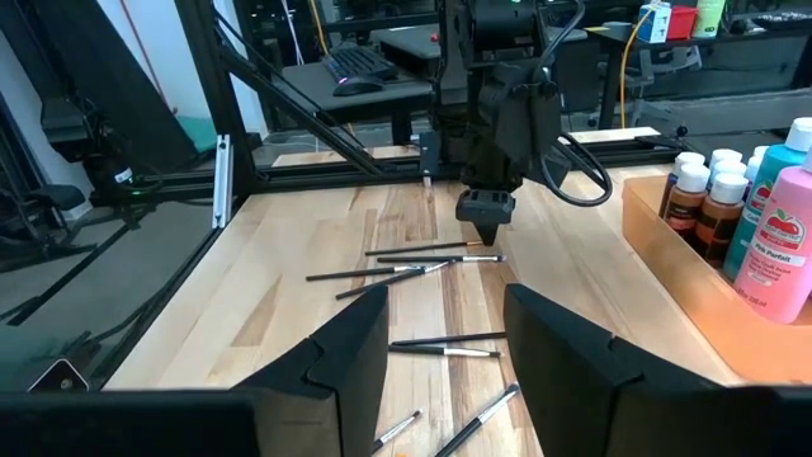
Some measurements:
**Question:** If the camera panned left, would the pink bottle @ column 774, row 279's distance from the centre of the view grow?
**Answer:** yes

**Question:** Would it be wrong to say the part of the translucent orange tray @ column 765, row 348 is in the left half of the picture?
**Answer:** yes

